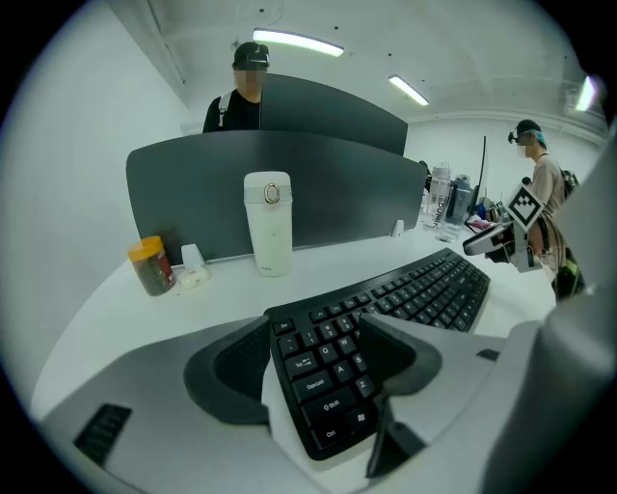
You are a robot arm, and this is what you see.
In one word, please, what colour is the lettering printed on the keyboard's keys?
White

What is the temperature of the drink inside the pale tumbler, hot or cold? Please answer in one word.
Unknown

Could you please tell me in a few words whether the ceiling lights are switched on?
Yes, they are on.

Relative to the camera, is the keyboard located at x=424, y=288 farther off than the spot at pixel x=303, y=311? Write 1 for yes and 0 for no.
1

